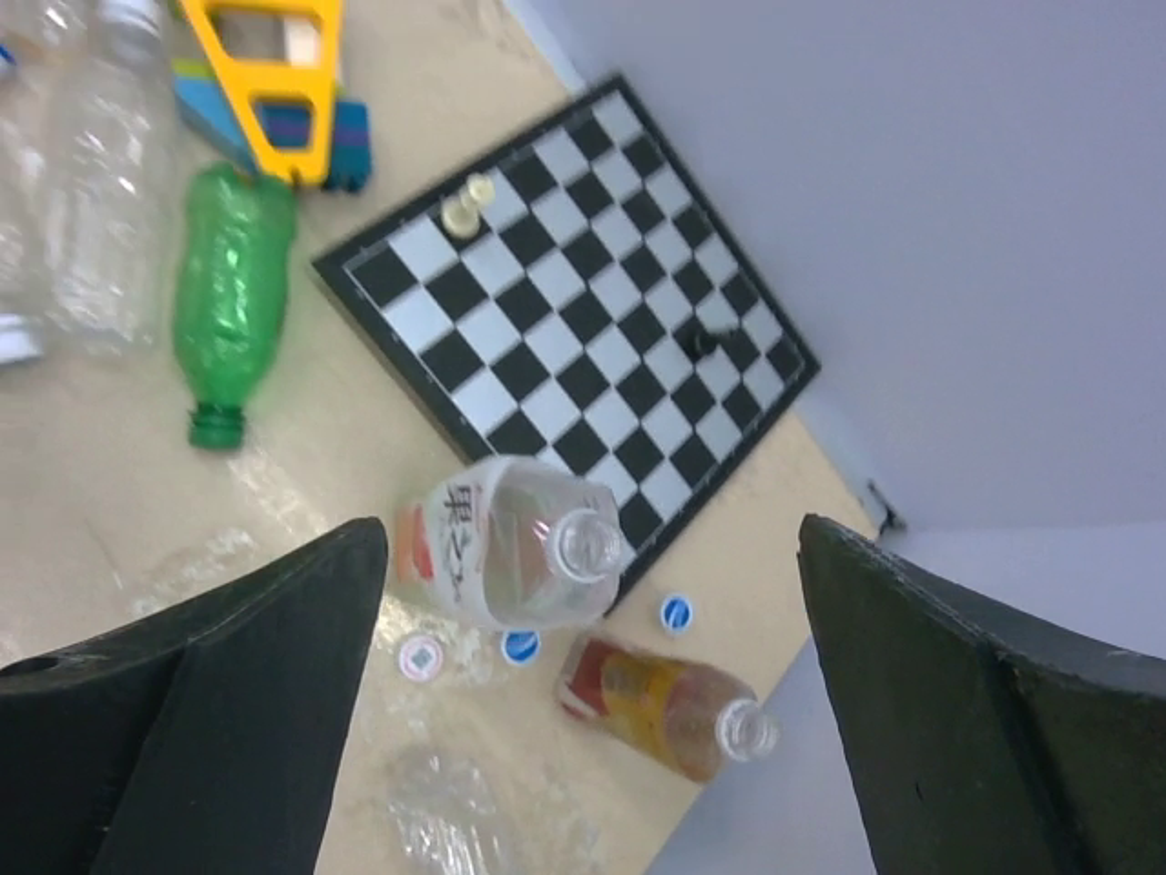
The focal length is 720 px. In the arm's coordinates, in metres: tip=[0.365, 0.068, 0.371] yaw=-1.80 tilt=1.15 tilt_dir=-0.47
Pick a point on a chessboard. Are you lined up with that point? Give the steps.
Chessboard: at (602, 336)
Where the gripper would land if lowered straight down: (334, 577)
Gap right in the picture ≈ 0.177 m
Gap up in the picture ≈ 0.184 m
Picture right, in the arm's axes = (cos(yaw), sin(yaw)) = (cos(-1.80), sin(-1.80)) = (-0.227, -0.974)
Picture up, in the arm's axes = (-sin(yaw), cos(yaw)) = (0.974, -0.227)
Move = gap right × picture right + gap up × picture up = 0.177 × (-0.227, -0.974) + 0.184 × (0.974, -0.227) = (0.139, -0.214) m
Goal = tip + move = (0.365, 0.068) + (0.139, -0.214) = (0.504, -0.146) m
Distance to move = √(0.139² + (-0.214)²) = 0.255 m
Lined up (within 0.02 m)? 0.255 ≥ 0.02, so no
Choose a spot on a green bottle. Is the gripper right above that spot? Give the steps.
Green bottle: at (241, 217)
Where the gripper would land if lowered straight down: (334, 577)
Gap right in the picture ≈ -0.076 m
Gap up in the picture ≈ 0.196 m
Picture right, in the arm's axes = (cos(yaw), sin(yaw)) = (cos(-1.80), sin(-1.80)) = (-0.227, -0.974)
Picture up, in the arm's axes = (-sin(yaw), cos(yaw)) = (0.974, -0.227)
Move = gap right × picture right + gap up × picture up = -0.076 × (-0.227, -0.974) + 0.196 × (0.974, -0.227) = (0.208, 0.030) m
Goal = tip + move = (0.365, 0.068) + (0.208, 0.030) = (0.573, 0.098) m
Distance to move = √(0.208² + 0.030²) = 0.210 m
Lined up (within 0.02 m)? 0.210 ≥ 0.02, so no
